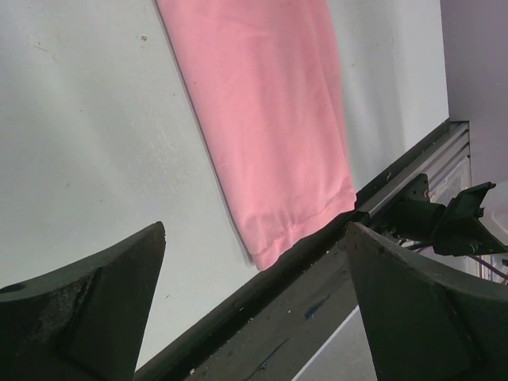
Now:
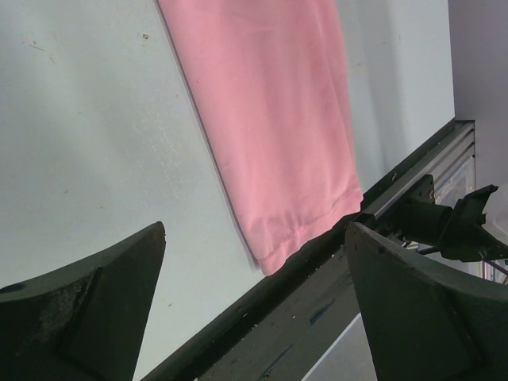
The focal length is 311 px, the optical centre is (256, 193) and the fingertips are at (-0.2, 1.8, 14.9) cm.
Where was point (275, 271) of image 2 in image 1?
[268, 266]
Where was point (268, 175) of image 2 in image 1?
[262, 174]
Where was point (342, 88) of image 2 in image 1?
[336, 90]
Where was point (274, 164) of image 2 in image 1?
[268, 164]
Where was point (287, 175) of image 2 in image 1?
[281, 175]
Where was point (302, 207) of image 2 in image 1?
[295, 206]
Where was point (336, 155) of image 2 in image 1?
[329, 157]
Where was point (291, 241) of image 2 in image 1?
[284, 238]
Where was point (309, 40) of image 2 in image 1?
[303, 45]
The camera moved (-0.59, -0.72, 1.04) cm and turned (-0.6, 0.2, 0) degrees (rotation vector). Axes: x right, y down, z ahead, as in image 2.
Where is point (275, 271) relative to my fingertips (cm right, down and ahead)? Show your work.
In image 1: (268, 266)
Lens distortion: small
With the camera's turn undone = (268, 266) rotated by (0.6, -0.2, 0) degrees = (267, 263)
Disparity in x = 267 - 275 = -8 px, too small to triangulate
Estimated depth ~ 31.2 cm
Right of the camera = (x - centre x) * depth / focal length = (275 - 256) * 31.2 / 311 = 1.9 cm
Down from the camera = (y - centre y) * depth / focal length = (271 - 193) * 31.2 / 311 = 7.8 cm
Offset = (right, down, depth) - fingertips = (1.9, 7.8, 31.2) - (-0.2, 1.8, 14.9) = (2.1, 6.0, 16.3) cm
Between the fingers? no
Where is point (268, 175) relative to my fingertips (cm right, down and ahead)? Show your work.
In image 1: (262, 174)
Lens distortion: small
With the camera's turn undone = (262, 174) rotated by (0.6, -0.2, 0) degrees = (261, 171)
Disparity in x = 261 - 268 = -7 px, too small to triangulate
Estimated depth ~ 30.6 cm
Right of the camera = (x - centre x) * depth / focal length = (268 - 256) * 30.6 / 311 = 1.2 cm
Down from the camera = (y - centre y) * depth / focal length = (175 - 193) * 30.6 / 311 = -1.8 cm
Offset = (right, down, depth) - fingertips = (1.2, -1.8, 30.6) - (-0.2, 1.8, 14.9) = (1.4, -3.6, 15.7) cm
Between the fingers? no
